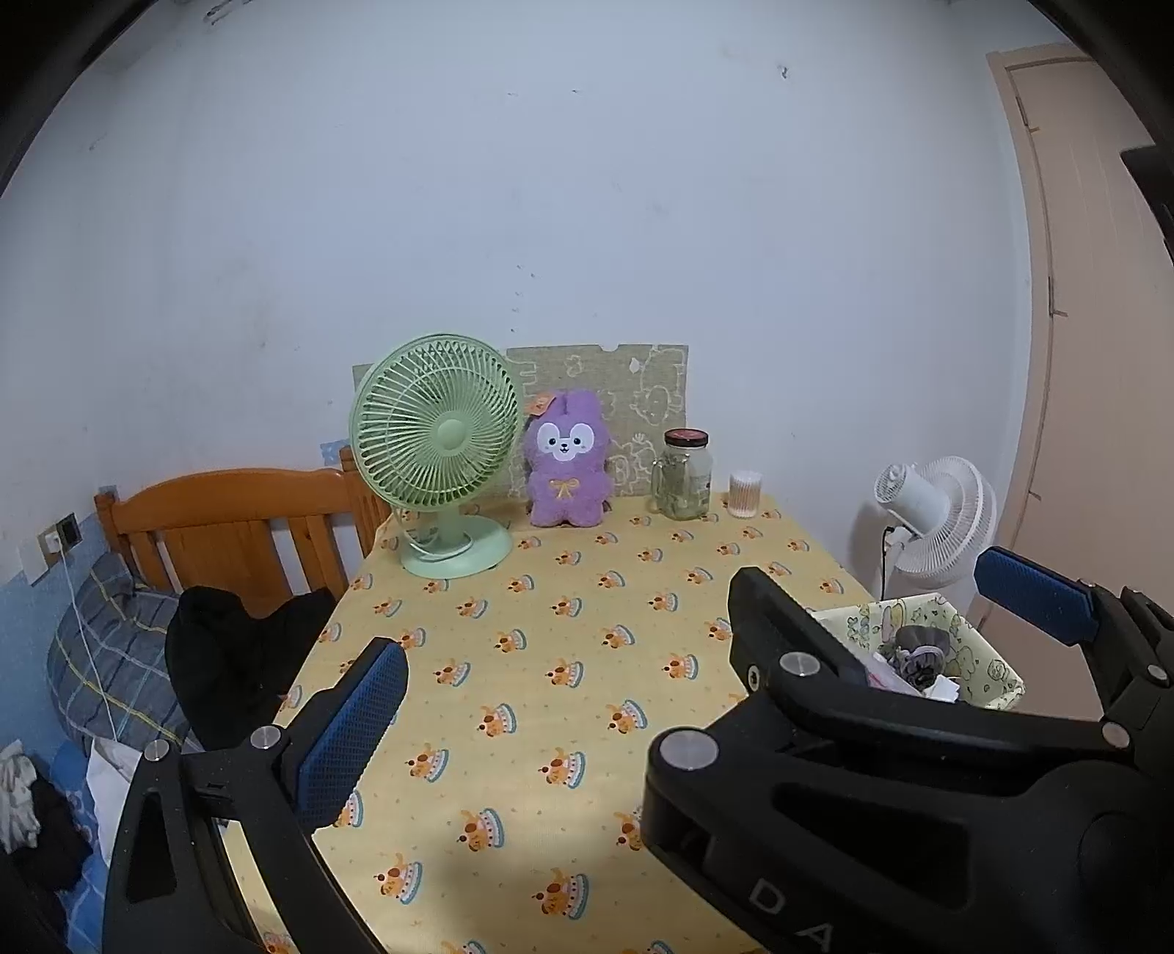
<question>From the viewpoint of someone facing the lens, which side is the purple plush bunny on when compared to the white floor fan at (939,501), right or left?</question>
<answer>right</answer>
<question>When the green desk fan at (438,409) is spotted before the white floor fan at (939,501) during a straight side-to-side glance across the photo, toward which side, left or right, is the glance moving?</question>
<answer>right</answer>
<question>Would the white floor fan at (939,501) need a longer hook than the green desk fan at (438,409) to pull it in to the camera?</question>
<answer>yes</answer>
